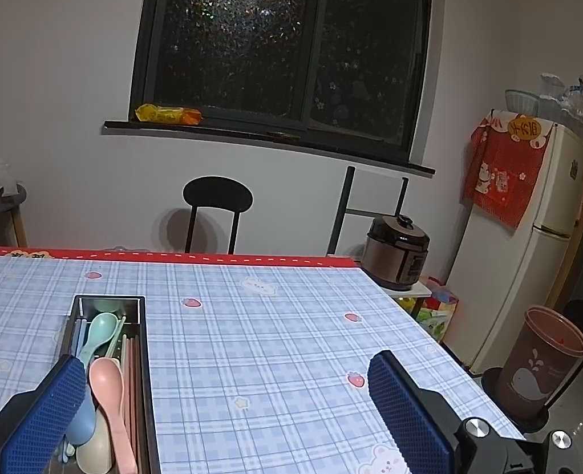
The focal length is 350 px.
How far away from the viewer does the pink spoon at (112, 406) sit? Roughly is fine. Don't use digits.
Eleven inches
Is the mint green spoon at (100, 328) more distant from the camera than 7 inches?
Yep
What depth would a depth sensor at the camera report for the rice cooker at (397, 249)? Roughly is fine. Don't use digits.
Fifty-four inches
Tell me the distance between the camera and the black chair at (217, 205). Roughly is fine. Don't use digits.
Forty-eight inches
